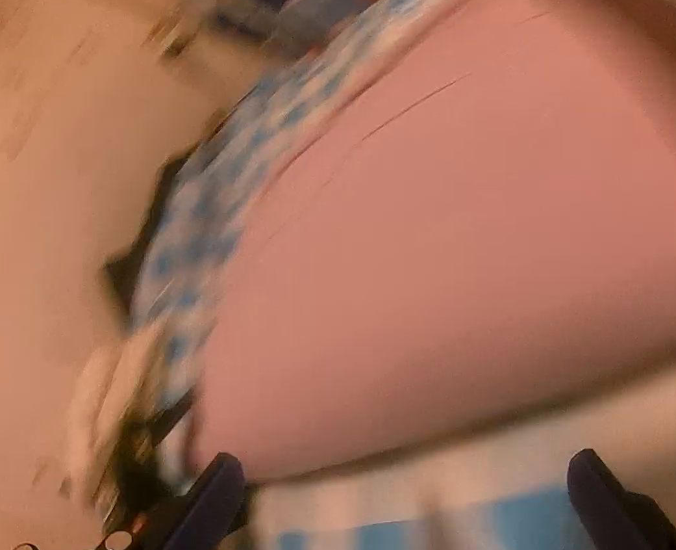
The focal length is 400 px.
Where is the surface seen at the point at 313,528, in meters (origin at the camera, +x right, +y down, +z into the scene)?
(-0.024, 0.181, 0.251)

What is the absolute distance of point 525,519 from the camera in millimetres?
133

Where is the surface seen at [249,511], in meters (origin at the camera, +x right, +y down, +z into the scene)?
(-0.097, 0.228, 0.345)

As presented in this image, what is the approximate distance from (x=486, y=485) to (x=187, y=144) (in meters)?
1.45

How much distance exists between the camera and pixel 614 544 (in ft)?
0.20

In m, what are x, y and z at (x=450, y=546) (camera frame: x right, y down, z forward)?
(0.051, 0.129, 0.156)

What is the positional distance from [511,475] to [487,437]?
0.080ft

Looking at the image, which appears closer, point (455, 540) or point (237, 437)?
point (455, 540)

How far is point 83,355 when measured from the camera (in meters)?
0.85

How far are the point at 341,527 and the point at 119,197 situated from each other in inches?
46.77

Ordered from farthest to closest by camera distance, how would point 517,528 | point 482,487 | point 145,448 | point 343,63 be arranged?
point 343,63, point 145,448, point 482,487, point 517,528

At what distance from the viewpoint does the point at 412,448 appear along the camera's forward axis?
0.21 m

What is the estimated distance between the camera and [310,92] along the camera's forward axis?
0.84 m

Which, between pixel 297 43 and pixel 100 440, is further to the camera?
pixel 297 43

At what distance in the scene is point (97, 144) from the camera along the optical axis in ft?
3.69

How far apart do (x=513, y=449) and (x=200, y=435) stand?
0.28m

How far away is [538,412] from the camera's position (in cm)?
15.6

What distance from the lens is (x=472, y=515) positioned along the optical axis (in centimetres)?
15.5

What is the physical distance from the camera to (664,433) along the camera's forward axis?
10.4 centimetres

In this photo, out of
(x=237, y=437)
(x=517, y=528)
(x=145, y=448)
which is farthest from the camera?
(x=145, y=448)

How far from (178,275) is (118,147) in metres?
0.68

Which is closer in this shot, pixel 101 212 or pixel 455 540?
pixel 455 540

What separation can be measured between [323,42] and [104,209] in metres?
0.77
